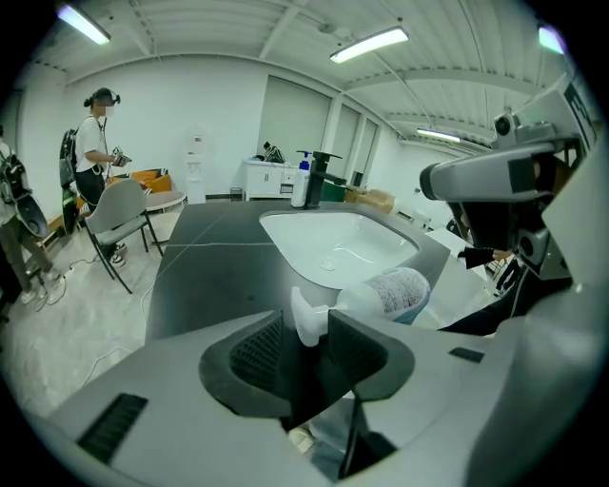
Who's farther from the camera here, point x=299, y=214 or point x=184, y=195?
point x=184, y=195

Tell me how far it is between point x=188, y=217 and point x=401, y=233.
667 millimeters

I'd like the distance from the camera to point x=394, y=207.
4891 millimeters

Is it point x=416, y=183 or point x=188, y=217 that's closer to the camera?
point x=188, y=217

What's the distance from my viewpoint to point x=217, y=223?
280 millimeters

